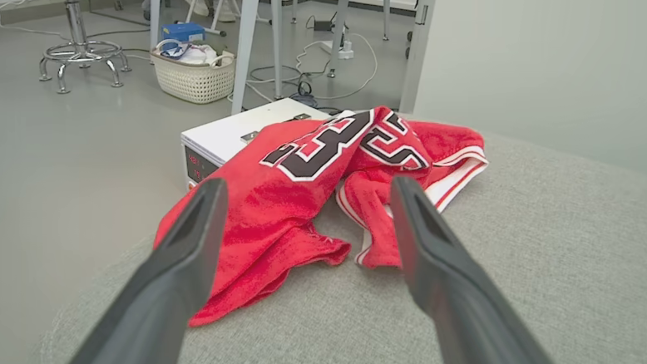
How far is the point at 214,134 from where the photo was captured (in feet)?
2.90

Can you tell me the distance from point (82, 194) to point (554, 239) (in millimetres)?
1013

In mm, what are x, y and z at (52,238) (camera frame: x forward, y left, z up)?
(839, 590, -125)

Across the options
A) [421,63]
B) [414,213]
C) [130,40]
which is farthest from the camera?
[130,40]

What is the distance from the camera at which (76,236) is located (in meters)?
0.85

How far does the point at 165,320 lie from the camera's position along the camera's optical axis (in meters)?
0.07

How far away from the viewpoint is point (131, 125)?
1.30m

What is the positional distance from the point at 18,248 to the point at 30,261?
2.37 inches

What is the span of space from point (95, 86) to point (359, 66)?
118.5cm

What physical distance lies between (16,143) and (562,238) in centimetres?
141.7

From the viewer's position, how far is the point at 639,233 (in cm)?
34.8

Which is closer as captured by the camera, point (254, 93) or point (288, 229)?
point (288, 229)

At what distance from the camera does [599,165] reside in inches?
17.95

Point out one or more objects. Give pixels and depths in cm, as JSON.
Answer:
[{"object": "garment", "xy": [292, 211], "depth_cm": 30.3}, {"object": "wicker basket", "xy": [193, 76], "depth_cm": 138.4}, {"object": "round stool", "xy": [71, 20], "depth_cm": 140.2}]

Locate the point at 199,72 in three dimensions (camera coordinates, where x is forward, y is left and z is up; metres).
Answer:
(1.370, 0.433, 0.383)

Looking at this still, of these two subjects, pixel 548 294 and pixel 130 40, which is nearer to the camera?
pixel 548 294

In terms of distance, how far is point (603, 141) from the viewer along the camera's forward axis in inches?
26.84

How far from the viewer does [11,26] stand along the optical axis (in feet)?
7.61
